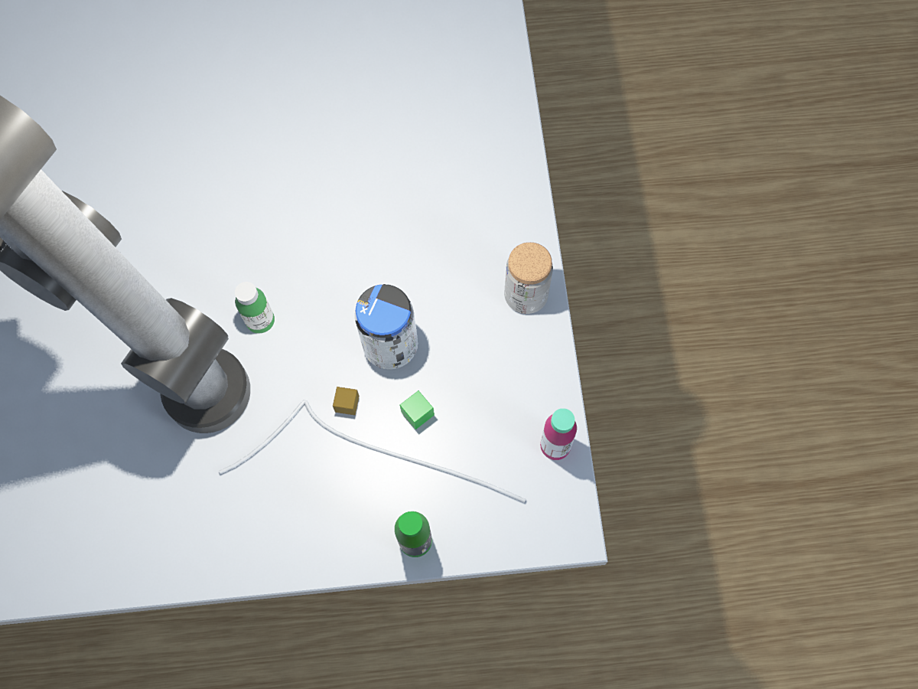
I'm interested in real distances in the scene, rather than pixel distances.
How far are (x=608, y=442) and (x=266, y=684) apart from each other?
3.006 ft

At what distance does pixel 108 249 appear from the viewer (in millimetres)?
1047

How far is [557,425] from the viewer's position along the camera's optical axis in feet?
4.105

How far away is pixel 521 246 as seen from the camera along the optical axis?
1.358 metres

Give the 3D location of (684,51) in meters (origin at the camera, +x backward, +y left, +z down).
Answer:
(-2.626, -0.614, -0.797)

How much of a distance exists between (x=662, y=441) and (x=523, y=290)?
98.0 centimetres

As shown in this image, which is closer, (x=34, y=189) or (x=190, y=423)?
(x=34, y=189)

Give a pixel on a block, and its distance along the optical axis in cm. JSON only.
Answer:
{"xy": [417, 409], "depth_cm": 135.5}

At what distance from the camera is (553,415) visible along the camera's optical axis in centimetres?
125.6

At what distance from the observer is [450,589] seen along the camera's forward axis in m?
2.101

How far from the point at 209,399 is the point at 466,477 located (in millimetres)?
372

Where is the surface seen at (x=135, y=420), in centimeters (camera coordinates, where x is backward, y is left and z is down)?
(-139.0, 46.7, 11.0)

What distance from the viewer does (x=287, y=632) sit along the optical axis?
2.071 metres

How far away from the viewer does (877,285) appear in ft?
7.742

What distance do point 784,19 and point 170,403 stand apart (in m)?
2.088

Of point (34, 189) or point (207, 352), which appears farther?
point (207, 352)

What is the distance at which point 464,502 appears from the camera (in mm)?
1340
